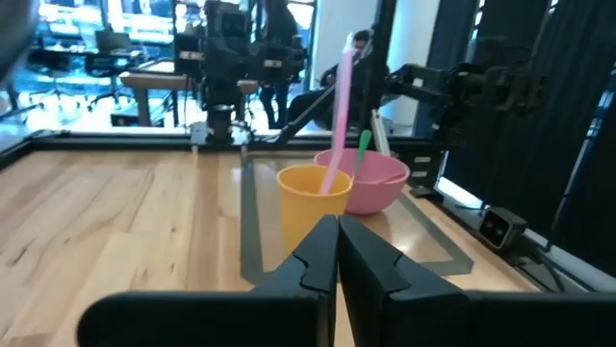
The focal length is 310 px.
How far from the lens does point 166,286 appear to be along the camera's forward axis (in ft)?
1.069

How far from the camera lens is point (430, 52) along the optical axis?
279.2cm

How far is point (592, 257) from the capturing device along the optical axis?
5.648ft

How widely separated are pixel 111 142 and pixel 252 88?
34.2cm

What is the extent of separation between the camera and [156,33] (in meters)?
3.749

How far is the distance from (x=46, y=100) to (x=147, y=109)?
274.9 cm

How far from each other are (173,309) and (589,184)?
90.25 inches

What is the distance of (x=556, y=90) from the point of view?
71.43 inches

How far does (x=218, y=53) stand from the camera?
1.781 ft

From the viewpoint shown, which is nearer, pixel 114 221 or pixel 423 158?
pixel 114 221

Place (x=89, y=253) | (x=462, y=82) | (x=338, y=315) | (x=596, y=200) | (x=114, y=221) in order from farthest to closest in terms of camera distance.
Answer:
1. (x=596, y=200)
2. (x=462, y=82)
3. (x=114, y=221)
4. (x=89, y=253)
5. (x=338, y=315)

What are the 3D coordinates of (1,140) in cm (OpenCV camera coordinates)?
(-61.2, -7.1, 61.2)

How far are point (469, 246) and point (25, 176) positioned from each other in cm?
72.0

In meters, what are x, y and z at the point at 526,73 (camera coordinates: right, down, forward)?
(0.466, -0.220, 0.663)

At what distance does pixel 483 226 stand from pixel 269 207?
0.324 metres

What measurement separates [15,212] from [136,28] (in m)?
4.083

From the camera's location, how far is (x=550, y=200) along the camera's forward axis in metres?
1.929

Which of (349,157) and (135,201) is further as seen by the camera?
(349,157)

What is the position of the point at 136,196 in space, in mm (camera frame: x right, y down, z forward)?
(-279, 32, 497)

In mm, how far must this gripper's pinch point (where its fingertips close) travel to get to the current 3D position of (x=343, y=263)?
20

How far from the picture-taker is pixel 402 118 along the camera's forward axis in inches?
152.58

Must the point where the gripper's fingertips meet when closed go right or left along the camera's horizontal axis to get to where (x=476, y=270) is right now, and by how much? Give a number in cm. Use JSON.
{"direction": "right", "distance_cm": 20.3}

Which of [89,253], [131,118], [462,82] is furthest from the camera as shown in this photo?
[131,118]

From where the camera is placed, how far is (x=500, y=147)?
7.327 feet

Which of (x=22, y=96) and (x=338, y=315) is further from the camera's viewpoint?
(x=22, y=96)

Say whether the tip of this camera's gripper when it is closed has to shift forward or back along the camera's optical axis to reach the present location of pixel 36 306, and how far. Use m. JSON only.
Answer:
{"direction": "forward", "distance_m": 0.180}

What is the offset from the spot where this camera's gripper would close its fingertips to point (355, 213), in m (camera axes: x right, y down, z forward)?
(0.062, 0.039, 0.383)
